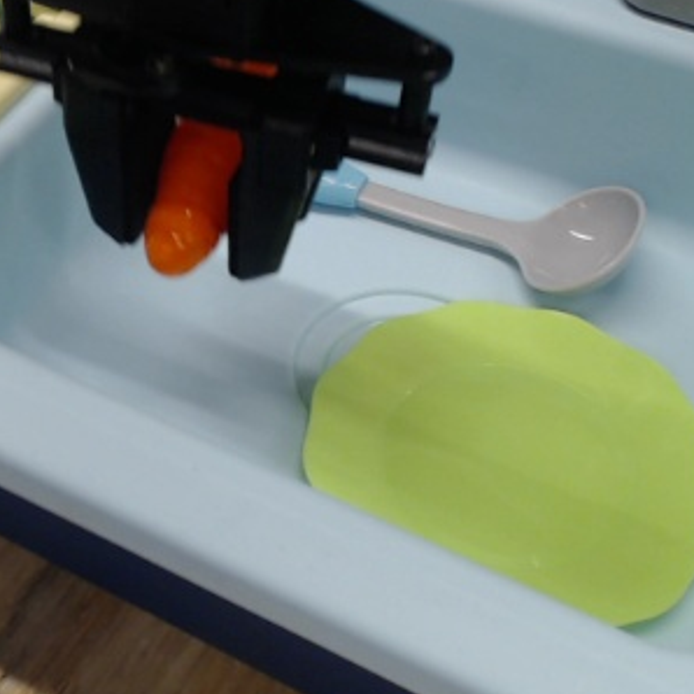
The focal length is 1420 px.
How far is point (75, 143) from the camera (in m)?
0.321
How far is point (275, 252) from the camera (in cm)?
32.3
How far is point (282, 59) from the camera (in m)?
0.289
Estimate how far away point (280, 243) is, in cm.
32.0
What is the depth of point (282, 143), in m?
0.298
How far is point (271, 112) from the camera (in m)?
0.304
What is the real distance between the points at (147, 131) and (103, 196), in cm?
2.0
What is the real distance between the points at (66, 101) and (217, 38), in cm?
4.1
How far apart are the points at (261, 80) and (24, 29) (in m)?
0.055
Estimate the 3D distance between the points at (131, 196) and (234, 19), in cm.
6.6
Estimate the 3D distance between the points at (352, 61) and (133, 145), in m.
0.063
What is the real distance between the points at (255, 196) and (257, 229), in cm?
1.0
